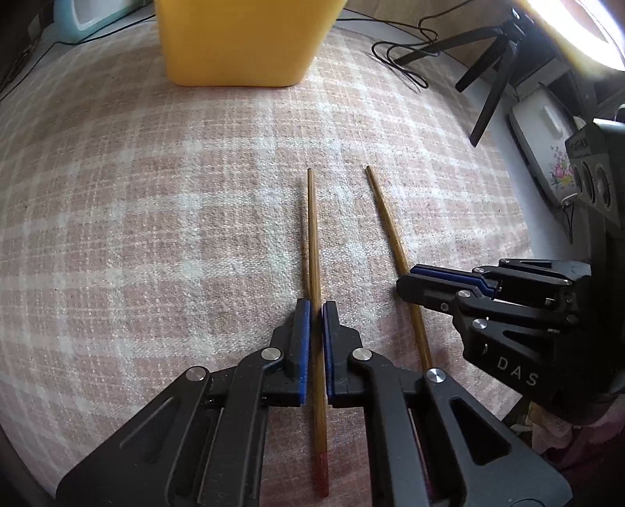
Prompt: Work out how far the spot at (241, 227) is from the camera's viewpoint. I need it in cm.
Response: 12.8cm

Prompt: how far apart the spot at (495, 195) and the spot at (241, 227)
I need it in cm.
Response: 28.4cm

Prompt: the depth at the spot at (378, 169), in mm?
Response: 169mm

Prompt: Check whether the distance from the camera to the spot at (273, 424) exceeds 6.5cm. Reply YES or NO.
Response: YES

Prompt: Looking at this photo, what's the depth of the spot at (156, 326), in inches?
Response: 4.0in

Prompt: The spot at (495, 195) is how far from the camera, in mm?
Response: 227mm

